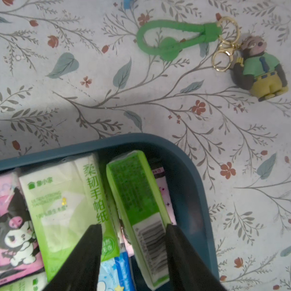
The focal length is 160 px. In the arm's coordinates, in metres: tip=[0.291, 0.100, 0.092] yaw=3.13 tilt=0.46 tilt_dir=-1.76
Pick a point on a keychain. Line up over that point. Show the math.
Keychain: pixel (260, 71)
Where the gripper would land: (133, 232)
Gap right in the picture: about 0.138 m
Gap up in the picture: about 0.121 m
Picture right, in the arm's axes = (cos(yaw), sin(yaw)) = (cos(3.13), sin(3.13)) = (-1.000, 0.012)
Picture up, in the arm's axes = (-sin(yaw), cos(yaw)) = (-0.012, -1.000)
Move = gap right * picture right + gap up * picture up = 0.138 * (-1.000, 0.012) + 0.121 * (-0.012, -1.000) = (-0.139, -0.119) m
Goal = tip + move = (0.291, 0.100) + (-0.139, -0.119) = (0.152, -0.019) m
Distance to move = sqrt((-0.139)^2 + (-0.119)^2) = 0.183 m
Lined up before moving (within 0.02 m)? 0.183 >= 0.02, so no
